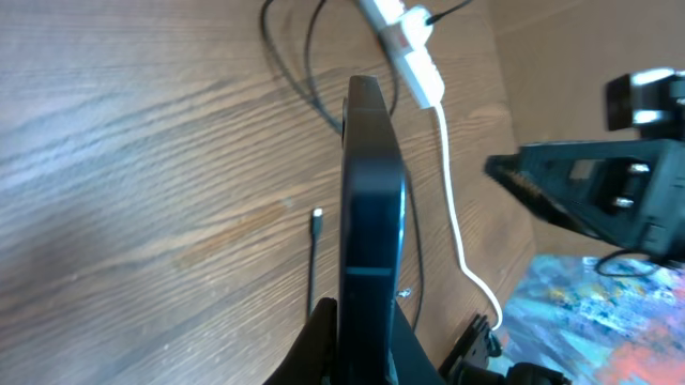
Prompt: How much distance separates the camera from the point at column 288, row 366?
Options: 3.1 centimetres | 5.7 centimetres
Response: 5.7 centimetres

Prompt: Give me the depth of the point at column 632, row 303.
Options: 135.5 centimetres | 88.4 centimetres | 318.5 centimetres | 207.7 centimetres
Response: 88.4 centimetres

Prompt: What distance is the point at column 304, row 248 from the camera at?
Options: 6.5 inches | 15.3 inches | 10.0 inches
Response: 15.3 inches

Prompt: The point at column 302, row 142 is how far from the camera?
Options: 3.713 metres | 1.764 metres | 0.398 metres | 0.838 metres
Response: 0.398 metres

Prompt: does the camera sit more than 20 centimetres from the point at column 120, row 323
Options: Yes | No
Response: Yes

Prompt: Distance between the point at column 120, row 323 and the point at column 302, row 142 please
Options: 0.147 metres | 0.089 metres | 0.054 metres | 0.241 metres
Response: 0.241 metres

